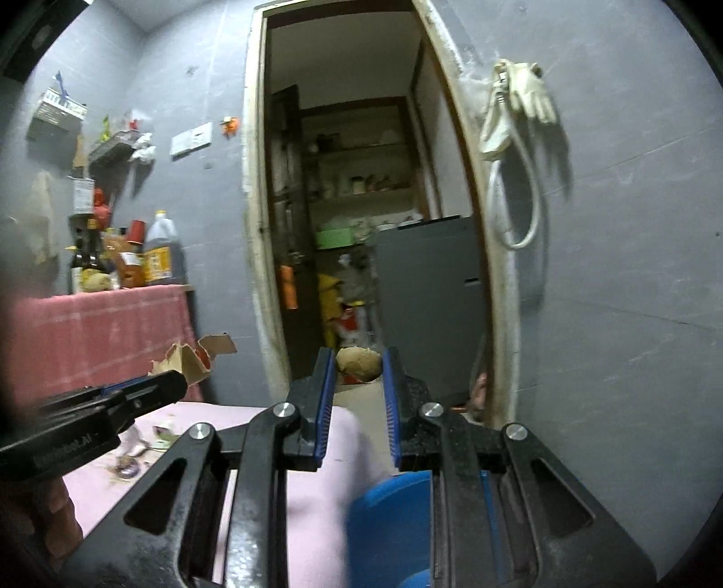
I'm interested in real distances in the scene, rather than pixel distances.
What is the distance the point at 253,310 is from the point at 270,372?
188 mm

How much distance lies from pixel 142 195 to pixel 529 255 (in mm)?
1315

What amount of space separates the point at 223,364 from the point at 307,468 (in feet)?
2.720

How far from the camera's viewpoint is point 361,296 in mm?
1760

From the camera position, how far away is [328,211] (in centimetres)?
197.8

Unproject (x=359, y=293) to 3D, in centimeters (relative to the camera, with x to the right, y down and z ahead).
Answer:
(2.3, 3.9, 175.6)

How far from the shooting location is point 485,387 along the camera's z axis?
879 mm

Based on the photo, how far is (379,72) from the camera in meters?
1.545

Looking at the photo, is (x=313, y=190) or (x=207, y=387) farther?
(x=313, y=190)

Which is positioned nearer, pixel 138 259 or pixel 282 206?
pixel 138 259

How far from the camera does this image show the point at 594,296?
1.520 feet

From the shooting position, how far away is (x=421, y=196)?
1876 millimetres

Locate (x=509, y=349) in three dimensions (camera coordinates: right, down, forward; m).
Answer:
(0.468, 0.189, 0.736)

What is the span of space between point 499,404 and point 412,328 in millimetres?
472

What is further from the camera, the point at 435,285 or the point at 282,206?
the point at 282,206

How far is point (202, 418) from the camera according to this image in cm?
37.9

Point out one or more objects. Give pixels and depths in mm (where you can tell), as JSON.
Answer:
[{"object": "red checked cloth", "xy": [100, 335]}, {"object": "looped hose", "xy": [536, 197], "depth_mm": 594}]

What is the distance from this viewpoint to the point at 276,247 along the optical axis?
0.852 metres
